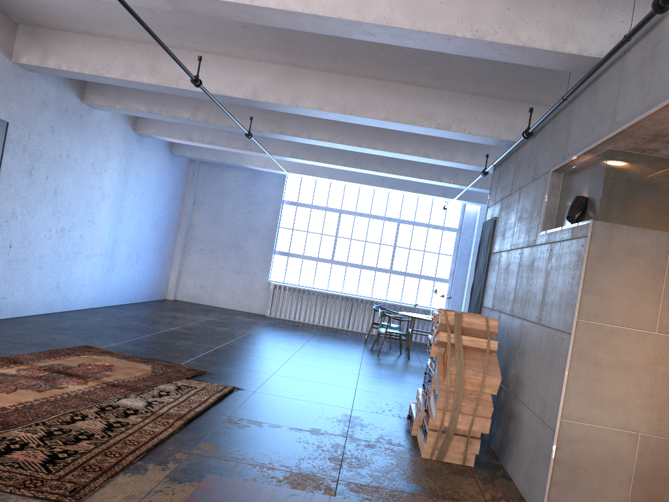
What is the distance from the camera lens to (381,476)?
4437mm

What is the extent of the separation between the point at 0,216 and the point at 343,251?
27.3 ft

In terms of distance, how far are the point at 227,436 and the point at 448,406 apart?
1.85 metres

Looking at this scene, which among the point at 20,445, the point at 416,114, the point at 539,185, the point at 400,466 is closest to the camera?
the point at 20,445

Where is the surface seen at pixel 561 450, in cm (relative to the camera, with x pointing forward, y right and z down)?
(401, 140, 129)

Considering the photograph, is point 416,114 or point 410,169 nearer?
point 416,114

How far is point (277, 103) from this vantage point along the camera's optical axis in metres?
7.44

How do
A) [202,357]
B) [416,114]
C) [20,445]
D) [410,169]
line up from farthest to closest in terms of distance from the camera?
1. [410,169]
2. [202,357]
3. [416,114]
4. [20,445]

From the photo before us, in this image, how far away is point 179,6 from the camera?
486 centimetres

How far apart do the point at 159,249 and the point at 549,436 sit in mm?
11381

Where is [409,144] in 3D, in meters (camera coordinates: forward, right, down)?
(9.21, 0.81, -1.90)

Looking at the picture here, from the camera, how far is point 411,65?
671 cm

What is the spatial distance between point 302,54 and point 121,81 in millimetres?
2544

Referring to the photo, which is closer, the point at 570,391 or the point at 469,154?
the point at 570,391

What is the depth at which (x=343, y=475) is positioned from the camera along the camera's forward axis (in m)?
4.32

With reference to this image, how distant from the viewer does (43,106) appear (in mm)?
8399

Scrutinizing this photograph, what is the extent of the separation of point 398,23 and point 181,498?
3.74 m

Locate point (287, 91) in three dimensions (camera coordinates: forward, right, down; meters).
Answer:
(7.45, -0.93, -2.22)

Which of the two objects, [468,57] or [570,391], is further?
[468,57]

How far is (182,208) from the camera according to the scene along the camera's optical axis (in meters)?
14.7

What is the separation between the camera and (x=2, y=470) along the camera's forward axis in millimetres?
3423

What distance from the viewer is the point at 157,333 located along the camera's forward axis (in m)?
9.23

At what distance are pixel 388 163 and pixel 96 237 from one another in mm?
5605
